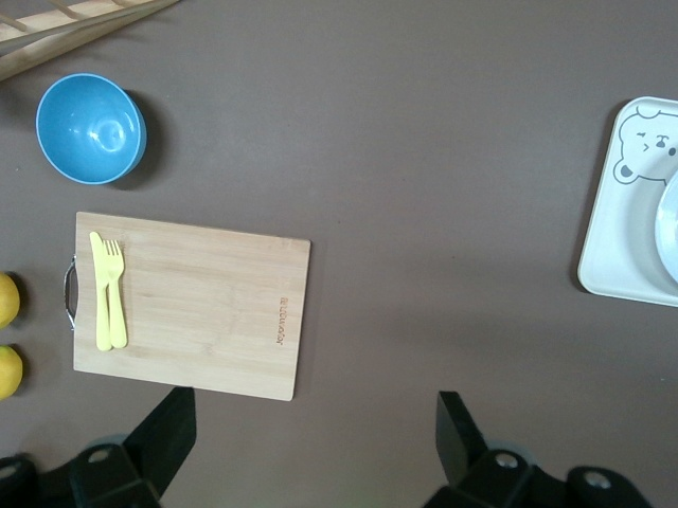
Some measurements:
How far does the spot at (183,433) lie from the point of view of this shot (cm)? ~14.1 cm
How far is the spot at (183,433) from the spot at (143,82) (cm)? ~55.2 cm
Give me the depth of the spot at (302,105). Report lengths in cm. ~54.9 cm
Between the spot at (275,67) and the spot at (193,261), how far is it (cm)? ~28.7 cm
Under 120 cm from the camera, the spot at (193,261)? Write 1 for yes and 0 for no. 1
How far away from the viewer does the spot at (556,169) sit (cm)? ~55.2 cm
Is the spot at (158,451) nearer to the point the photo was taken from than the spot at (143,82)? Write 1 for yes and 0 for no. 1
